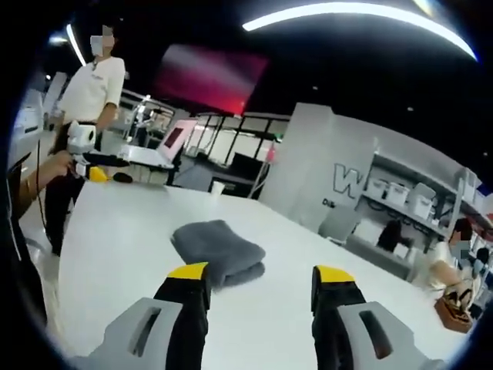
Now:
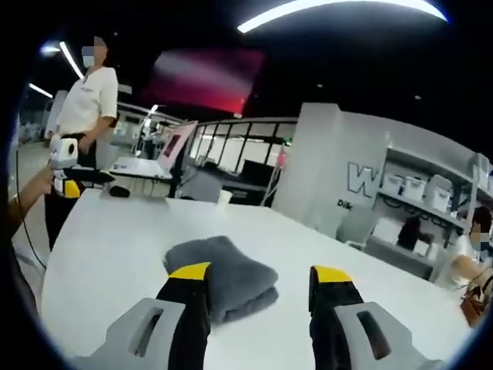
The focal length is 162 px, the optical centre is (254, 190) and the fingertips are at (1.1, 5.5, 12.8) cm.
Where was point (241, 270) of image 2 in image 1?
[237, 247]
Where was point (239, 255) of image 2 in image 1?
[235, 236]
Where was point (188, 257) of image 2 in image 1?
[193, 236]
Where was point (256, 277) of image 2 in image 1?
[248, 253]
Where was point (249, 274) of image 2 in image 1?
[243, 249]
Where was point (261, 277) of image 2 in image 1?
[252, 253]
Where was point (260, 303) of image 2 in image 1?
[251, 274]
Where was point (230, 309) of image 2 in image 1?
[229, 275]
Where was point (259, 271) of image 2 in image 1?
[250, 248]
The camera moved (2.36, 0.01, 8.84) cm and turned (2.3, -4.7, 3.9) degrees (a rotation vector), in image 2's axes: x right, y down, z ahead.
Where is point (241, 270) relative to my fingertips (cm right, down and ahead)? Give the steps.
In image 1: (237, 247)
Lens distortion: too large to triangulate
Depth ≈ 29.4 cm
Right of the camera ≈ -2.6 cm
Down from the camera ≈ 16.1 cm
From the fingertips = (right, down, depth) - fingertips = (-2.6, 16.1, 29.4) - (1.1, 5.5, 12.8) = (-3.7, 10.6, 16.6) cm
Is that point where the fingertips would close? no
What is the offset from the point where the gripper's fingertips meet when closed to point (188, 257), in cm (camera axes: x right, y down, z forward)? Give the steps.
In image 1: (193, 236)
Lens distortion: too large to triangulate
Depth ≈ 29.2 cm
Right of the camera ≈ -13.6 cm
Down from the camera ≈ 13.9 cm
From the fingertips = (right, down, depth) - fingertips = (-13.6, 13.9, 29.2) - (1.1, 5.5, 12.8) = (-14.7, 8.4, 16.4) cm
Is that point where the fingertips would close? no
